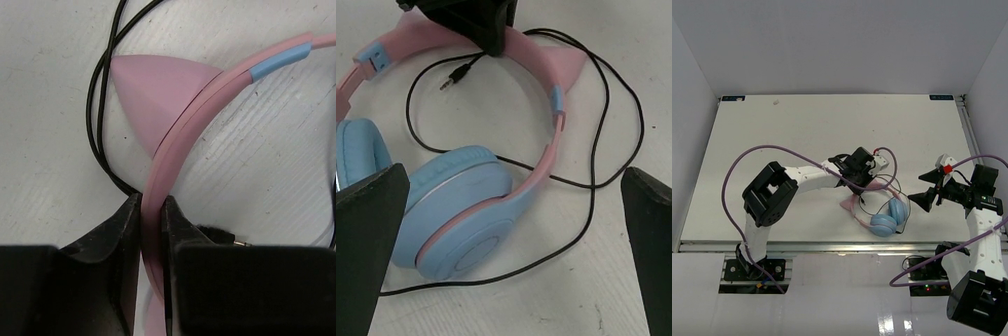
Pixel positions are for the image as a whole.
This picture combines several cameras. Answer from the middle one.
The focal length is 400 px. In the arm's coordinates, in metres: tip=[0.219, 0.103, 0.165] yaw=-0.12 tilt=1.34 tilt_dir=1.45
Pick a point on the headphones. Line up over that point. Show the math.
Headphones: pixel (458, 219)
Spot straight below the gripper: (527, 247)
Offset right in the image ≈ -0.037 m
Offset up in the image ≈ 0.004 m
Image right, in the arm's axes = (cos(yaw), sin(yaw)) = (cos(-0.12), sin(-0.12)) = (0.993, -0.120)
Image up, in the arm's axes = (-sin(yaw), cos(yaw)) = (0.120, 0.993)
Move = offset right * image right + offset up * image up = -0.037 * (0.993, -0.120) + 0.004 * (0.120, 0.993) = (-0.036, 0.008) m
Target = tip + move = (0.219, 0.103) + (-0.036, 0.008) = (0.183, 0.111) m
Length of the move = sqrt((-0.036)^2 + 0.008^2) = 0.037 m
Lined up before moving (within 0.02 m)? 0.037 >= 0.02, so no
